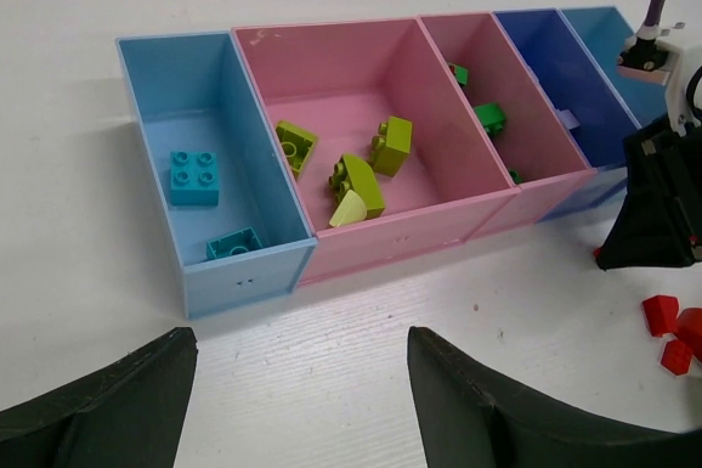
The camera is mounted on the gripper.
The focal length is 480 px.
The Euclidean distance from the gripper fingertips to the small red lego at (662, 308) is 0.368m.
